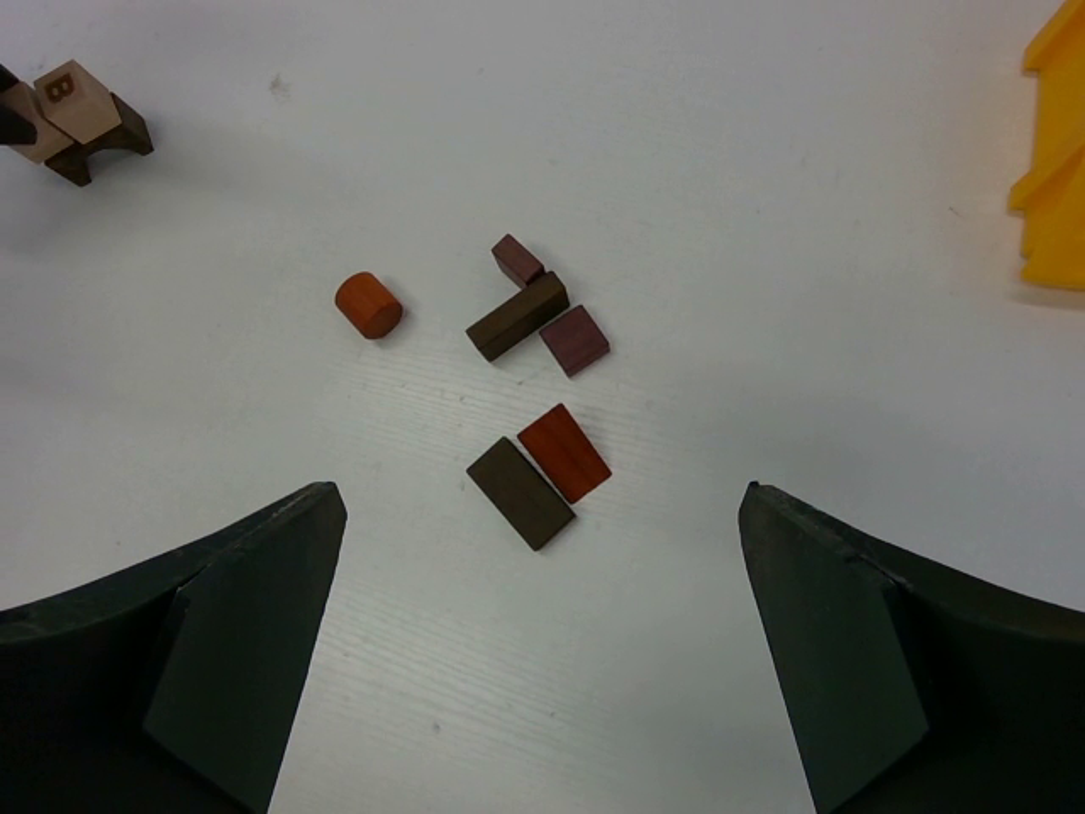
Could you estimate how far the orange cylinder is from the camera?
38.2 cm
how wide the orange cylinder is?
3.9 cm
Work out how far the yellow bin is from the camera's viewpoint.
32.5 cm
I'd like to know the distance between the yellow bin near (1055, 172) and the orange cylinder near (367, 306).
36.1 cm
